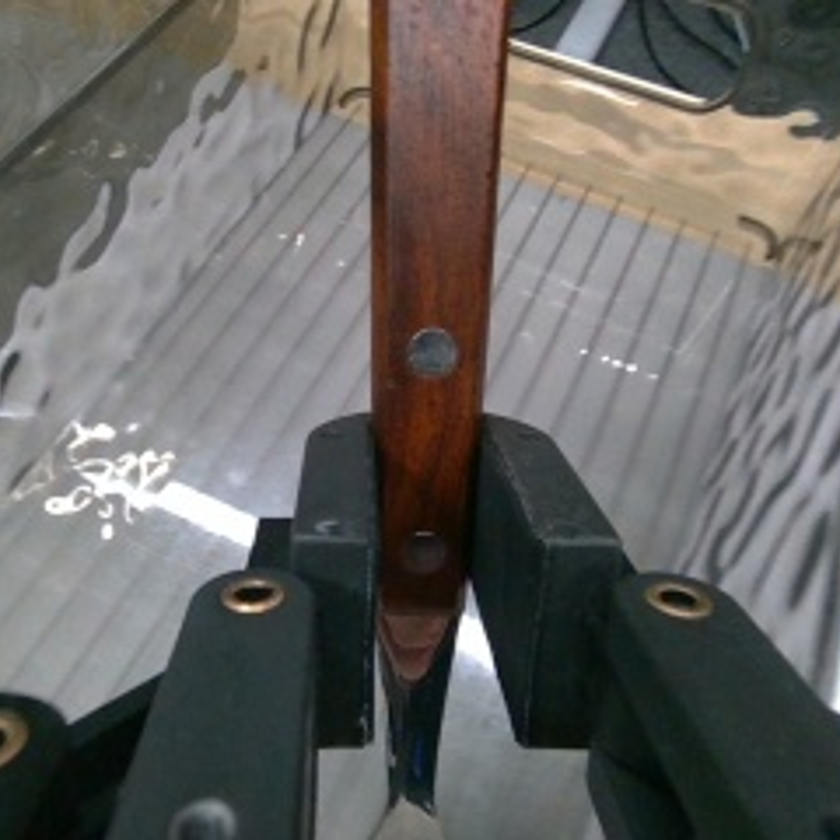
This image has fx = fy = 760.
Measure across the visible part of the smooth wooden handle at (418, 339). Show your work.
Real size ~ 1.2 cm
Endpoints: (372, 339), (484, 339)
Apparent size = 484 - 372 = 112 px
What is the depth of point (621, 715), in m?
0.07
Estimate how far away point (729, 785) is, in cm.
4.8
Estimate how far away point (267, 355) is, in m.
0.21
